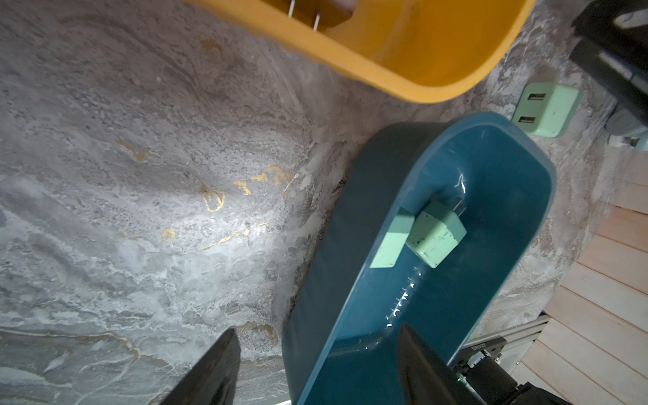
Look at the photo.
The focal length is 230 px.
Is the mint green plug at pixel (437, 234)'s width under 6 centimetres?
Yes
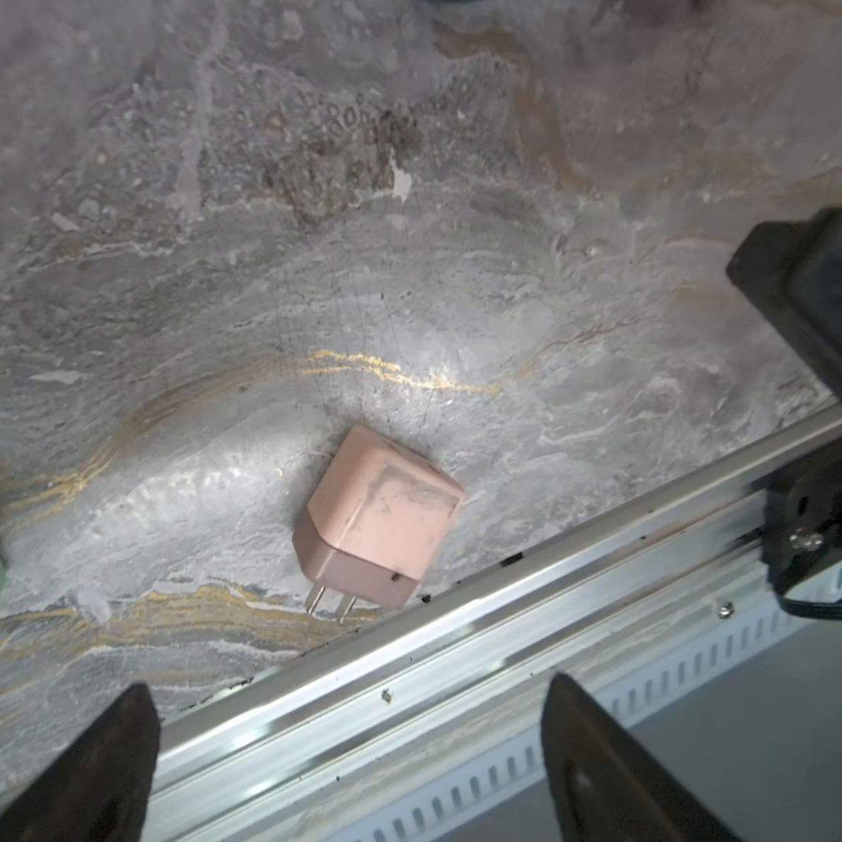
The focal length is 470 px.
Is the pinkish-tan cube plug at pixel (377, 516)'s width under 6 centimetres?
Yes
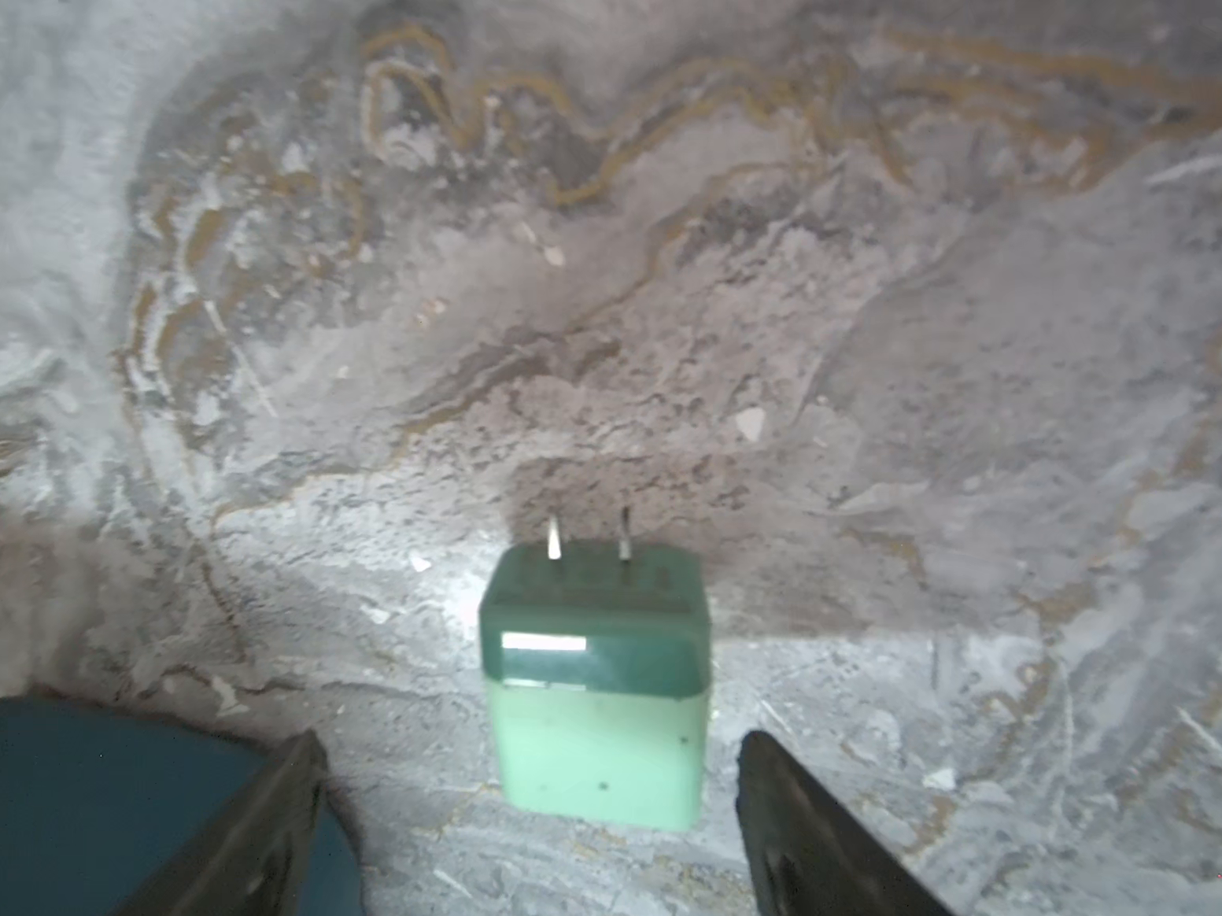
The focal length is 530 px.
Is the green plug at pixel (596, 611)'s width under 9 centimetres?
Yes
